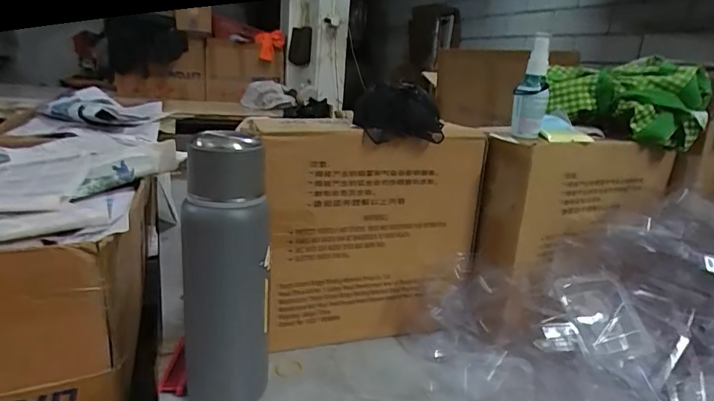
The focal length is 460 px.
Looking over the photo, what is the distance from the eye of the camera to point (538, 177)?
0.534 m

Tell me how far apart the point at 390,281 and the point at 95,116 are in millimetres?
959

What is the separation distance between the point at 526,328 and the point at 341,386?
23.9 centimetres

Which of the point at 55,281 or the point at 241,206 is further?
the point at 55,281

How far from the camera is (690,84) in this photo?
57.2 centimetres

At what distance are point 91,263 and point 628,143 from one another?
652 mm

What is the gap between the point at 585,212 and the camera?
0.593 meters

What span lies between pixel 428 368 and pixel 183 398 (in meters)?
0.276

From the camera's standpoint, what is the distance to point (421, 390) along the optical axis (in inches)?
20.56

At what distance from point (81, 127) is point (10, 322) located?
2.703ft

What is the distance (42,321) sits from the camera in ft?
1.598

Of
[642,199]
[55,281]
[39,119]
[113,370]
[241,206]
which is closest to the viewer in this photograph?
[241,206]

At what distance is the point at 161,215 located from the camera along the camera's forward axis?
97.8cm

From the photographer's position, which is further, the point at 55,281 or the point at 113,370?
the point at 113,370

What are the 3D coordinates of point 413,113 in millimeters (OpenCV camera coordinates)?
(67, -104, 546)

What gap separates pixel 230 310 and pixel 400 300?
0.228 metres

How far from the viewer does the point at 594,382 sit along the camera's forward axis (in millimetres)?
463

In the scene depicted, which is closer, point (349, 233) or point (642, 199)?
point (349, 233)

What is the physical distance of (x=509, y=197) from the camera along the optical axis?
55.2 centimetres

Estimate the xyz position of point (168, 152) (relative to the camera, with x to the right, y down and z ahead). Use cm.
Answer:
(-31.9, -8.1, 78.3)

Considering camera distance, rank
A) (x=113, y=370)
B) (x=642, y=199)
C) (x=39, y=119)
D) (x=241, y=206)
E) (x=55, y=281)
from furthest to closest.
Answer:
1. (x=39, y=119)
2. (x=642, y=199)
3. (x=113, y=370)
4. (x=55, y=281)
5. (x=241, y=206)

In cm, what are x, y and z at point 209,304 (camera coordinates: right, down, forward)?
(-14.6, 10.3, 45.7)

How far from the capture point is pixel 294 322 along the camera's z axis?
563mm
